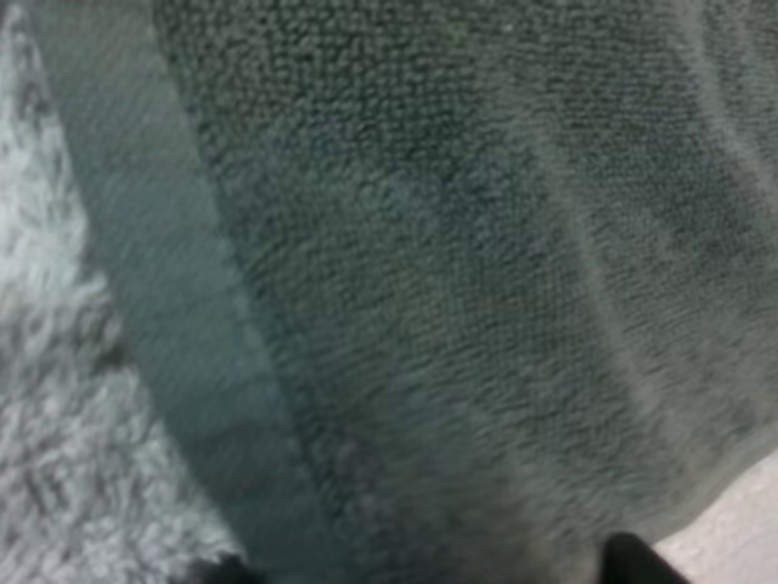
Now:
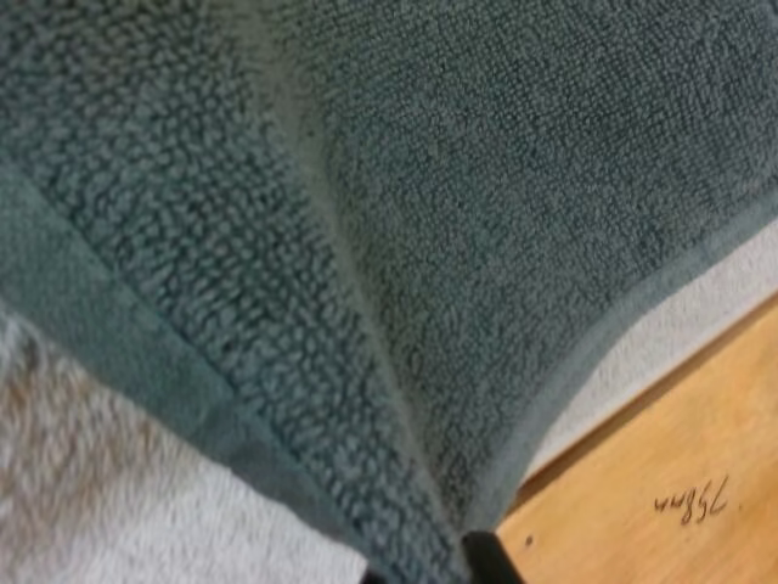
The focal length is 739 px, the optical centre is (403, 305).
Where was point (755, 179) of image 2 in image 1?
out of view
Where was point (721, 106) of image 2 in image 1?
out of view
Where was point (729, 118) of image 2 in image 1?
out of view
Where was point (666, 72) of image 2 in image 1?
out of view
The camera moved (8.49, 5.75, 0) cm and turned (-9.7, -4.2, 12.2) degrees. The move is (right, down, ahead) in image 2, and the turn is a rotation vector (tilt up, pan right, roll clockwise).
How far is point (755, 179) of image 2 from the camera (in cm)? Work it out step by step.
In image 1: out of view, so can't triangulate
Estimated depth ≈ 14.8 cm
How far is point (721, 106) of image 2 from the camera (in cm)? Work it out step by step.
In image 1: out of view, so can't triangulate
Estimated depth ≈ 14.1 cm
